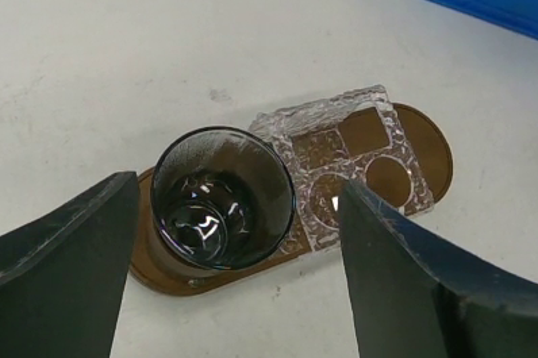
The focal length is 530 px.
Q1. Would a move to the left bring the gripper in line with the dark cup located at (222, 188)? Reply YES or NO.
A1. YES.

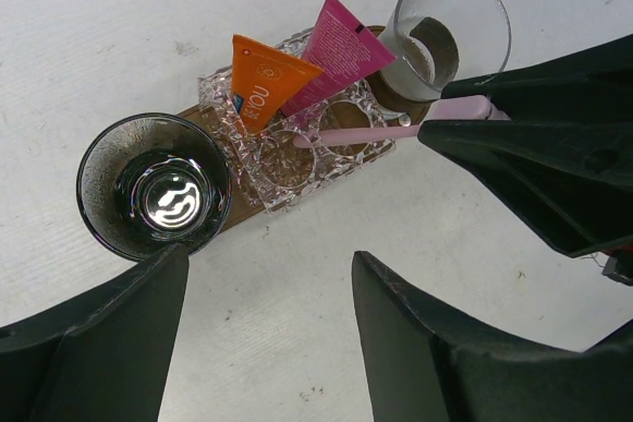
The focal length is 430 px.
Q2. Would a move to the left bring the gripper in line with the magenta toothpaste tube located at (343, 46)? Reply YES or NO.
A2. NO.

